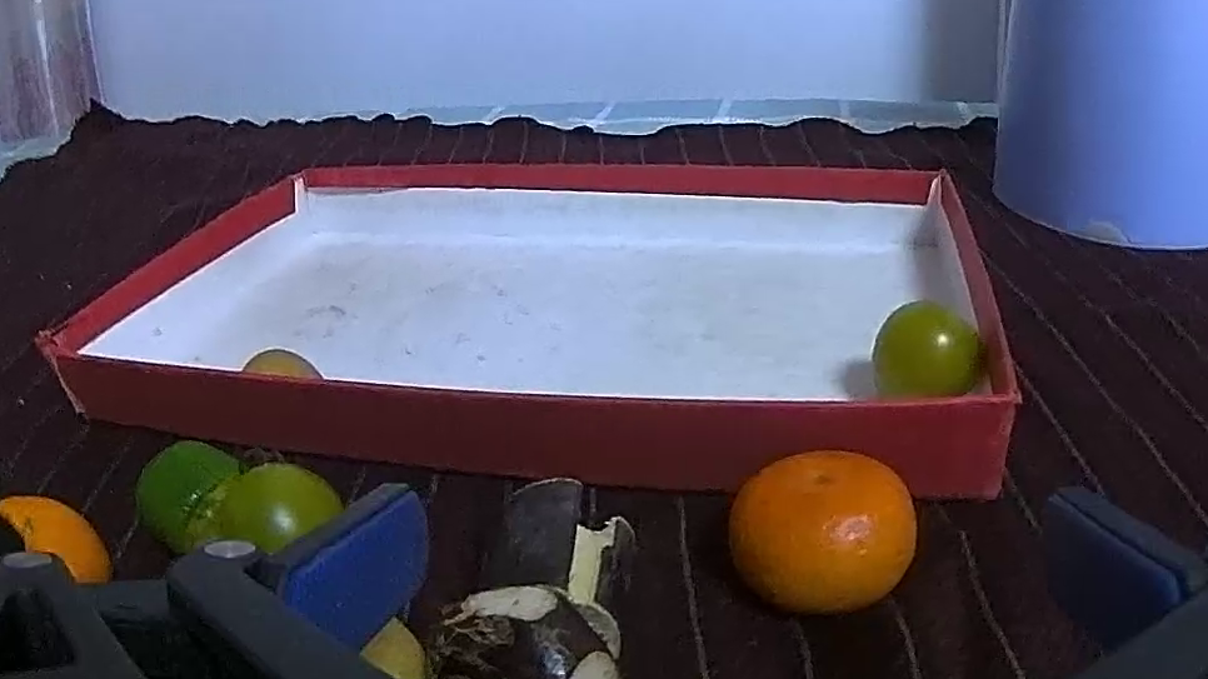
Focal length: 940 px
In the camera's frame, what displacement brings the blue electric kettle seen at [1151, 95] to where the shallow red box seen at [650, 326] is? Give left/right, up/down and forward/back. I need it in centimetres.
left: 22.6 centimeters; down: 10.2 centimeters; back: 5.8 centimeters
Which way, left or right, should the blue electric kettle be dragged across the image to reach the orange seen at [824, 530]?
left
The orange seen at [824, 530] narrower than 7 centimeters? (Y/N)
Y
The shallow red box seen at [650, 326] is the goal; which way does the orange seen at [824, 530] move relative to the camera: farther or closer?
farther
